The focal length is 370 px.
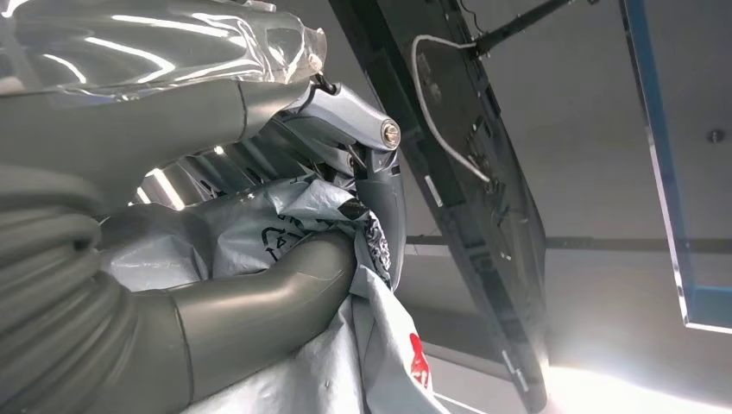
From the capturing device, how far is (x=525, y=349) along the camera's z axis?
27.16 inches

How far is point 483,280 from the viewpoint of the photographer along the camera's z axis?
2.100ft

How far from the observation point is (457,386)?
2.75 m

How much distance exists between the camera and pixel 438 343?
2.99 metres

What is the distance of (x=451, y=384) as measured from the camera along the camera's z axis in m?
2.78

